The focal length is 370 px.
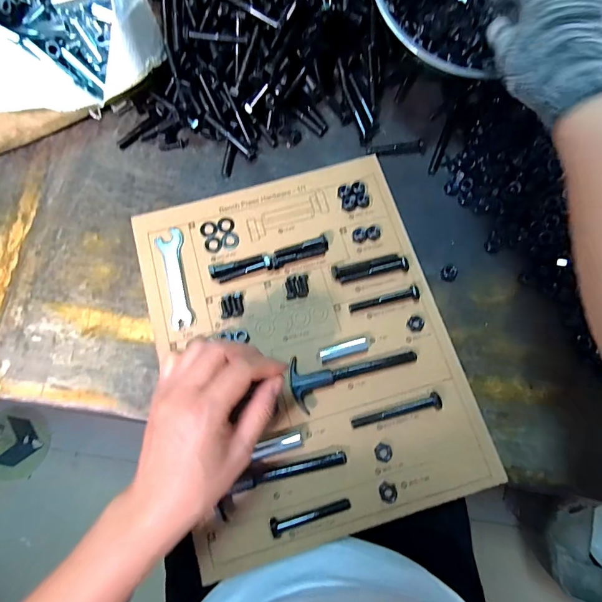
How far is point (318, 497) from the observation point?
1.172 feet

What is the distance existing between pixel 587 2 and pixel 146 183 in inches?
17.44

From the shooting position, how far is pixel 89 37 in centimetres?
44.5

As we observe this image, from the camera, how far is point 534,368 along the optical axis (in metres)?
0.39

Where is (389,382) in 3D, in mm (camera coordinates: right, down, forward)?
(92, 84, 385)

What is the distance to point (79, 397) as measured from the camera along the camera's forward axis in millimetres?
386

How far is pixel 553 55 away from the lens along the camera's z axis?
263 mm

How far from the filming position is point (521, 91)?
0.29m

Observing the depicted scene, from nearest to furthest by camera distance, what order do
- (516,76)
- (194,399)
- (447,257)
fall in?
(194,399), (516,76), (447,257)

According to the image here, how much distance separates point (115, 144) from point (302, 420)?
0.41 metres

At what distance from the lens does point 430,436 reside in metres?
0.37

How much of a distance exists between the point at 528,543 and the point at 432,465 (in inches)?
34.30

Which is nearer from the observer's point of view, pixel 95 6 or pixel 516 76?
pixel 516 76

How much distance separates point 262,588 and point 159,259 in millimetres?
362

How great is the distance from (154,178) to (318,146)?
206 mm

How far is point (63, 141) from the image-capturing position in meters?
0.47

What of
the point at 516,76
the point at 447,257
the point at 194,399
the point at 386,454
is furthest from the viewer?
the point at 447,257

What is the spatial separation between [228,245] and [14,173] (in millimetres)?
282

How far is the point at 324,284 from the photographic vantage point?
41.2cm

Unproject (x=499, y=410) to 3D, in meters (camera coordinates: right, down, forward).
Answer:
(0.202, 0.112, 0.378)

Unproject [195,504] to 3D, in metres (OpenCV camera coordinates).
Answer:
(-0.072, 0.138, 0.252)

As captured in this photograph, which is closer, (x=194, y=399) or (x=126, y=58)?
(x=194, y=399)
